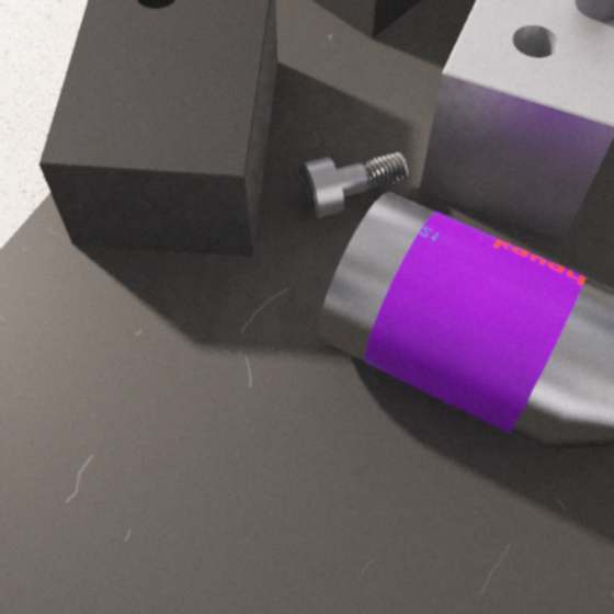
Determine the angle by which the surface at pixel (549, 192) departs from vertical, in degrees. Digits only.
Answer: 0
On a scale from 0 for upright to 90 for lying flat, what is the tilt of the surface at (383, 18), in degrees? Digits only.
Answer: 0
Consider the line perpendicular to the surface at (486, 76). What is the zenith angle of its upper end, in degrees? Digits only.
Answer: 0
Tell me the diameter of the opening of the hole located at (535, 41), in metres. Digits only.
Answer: 0.014
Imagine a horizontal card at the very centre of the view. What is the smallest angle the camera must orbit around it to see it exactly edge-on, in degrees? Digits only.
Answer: 61
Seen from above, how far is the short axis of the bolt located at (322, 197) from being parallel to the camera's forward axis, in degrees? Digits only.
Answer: 19
